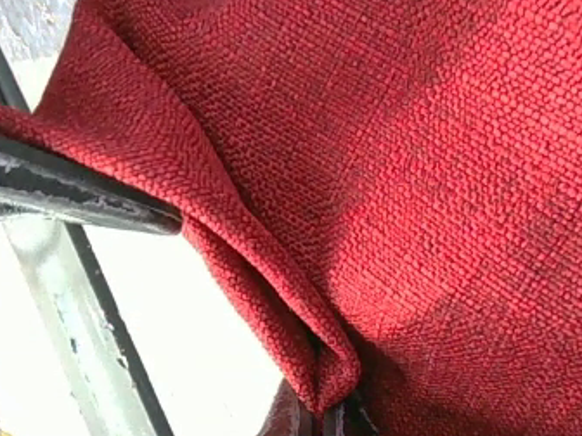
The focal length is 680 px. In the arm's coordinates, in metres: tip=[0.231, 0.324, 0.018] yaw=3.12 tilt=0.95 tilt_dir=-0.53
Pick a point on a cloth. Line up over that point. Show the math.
Cloth: pixel (520, 160)
Where the gripper would land: (339, 387)
Error right in the image ≈ 0.044 m
Error up in the image ≈ 0.061 m
Image right, in the arm's axes = (cos(yaw), sin(yaw)) = (cos(3.12), sin(3.12)) = (-1.000, 0.022)
Image up, in the arm's axes = (-sin(yaw), cos(yaw)) = (-0.022, -1.000)
Move = error right × image right + error up × image up = 0.044 × (-1.000, 0.022) + 0.061 × (-0.022, -1.000) = (-0.045, -0.060) m
New position = tip + move = (0.231, 0.324) + (-0.045, -0.060) = (0.186, 0.264) m
Length of the move = √((-0.045)² + (-0.060)²) = 0.075 m
Lined up before the move (within 0.02 m)? 0.075 ≥ 0.02, so no
